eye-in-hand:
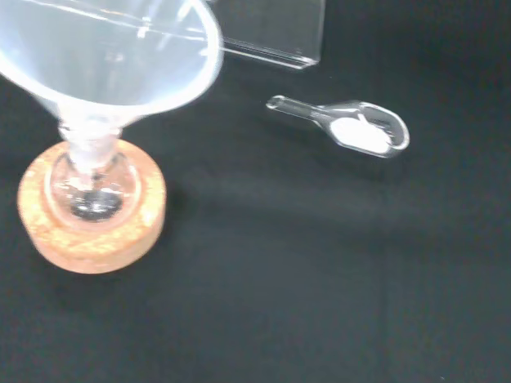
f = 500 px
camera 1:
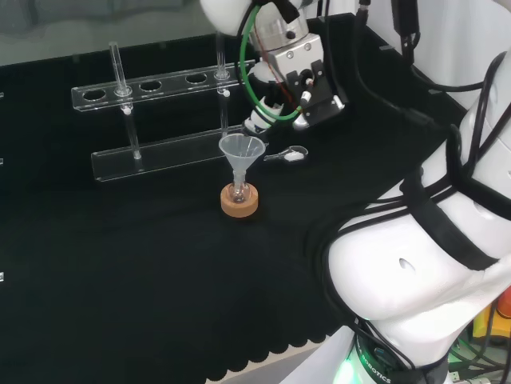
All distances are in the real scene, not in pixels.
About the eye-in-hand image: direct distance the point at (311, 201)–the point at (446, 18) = 255mm
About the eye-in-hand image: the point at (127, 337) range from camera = 281mm
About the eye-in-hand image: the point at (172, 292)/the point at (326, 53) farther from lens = The point at (326, 53)
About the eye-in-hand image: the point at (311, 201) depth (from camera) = 348mm
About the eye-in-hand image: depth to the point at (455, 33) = 468mm
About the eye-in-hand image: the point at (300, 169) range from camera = 359mm
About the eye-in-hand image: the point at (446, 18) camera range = 475mm
